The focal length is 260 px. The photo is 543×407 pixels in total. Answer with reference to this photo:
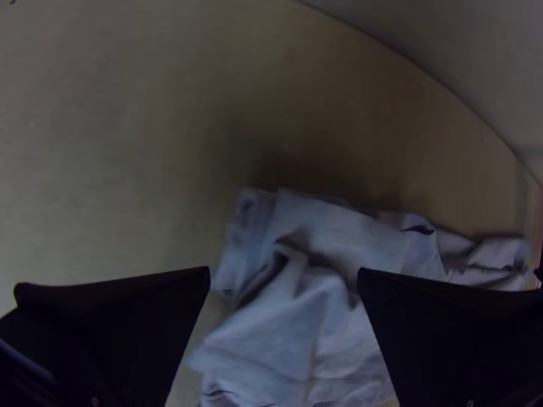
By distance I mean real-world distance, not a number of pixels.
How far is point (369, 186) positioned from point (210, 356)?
0.545 feet

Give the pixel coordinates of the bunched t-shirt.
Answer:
(314,302)

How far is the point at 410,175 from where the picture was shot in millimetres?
214

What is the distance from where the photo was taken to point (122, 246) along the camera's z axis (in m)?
0.135

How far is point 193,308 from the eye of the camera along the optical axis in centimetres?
9.0

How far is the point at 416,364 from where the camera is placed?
5.8cm

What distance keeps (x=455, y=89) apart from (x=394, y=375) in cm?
35.7

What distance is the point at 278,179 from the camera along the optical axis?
0.169 m

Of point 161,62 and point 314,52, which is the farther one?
point 314,52

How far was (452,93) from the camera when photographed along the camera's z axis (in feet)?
0.846

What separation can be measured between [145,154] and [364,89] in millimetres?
176

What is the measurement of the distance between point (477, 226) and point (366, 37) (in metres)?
0.274

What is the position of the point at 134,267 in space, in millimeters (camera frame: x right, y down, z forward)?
(-82, 38, 137)

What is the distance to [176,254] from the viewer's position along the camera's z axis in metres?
0.146

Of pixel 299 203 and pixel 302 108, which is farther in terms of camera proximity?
pixel 302 108

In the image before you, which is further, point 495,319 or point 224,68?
point 224,68

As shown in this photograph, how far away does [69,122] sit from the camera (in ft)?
0.398

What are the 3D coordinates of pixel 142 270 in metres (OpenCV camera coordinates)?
(-0.078, 0.040, 0.139)
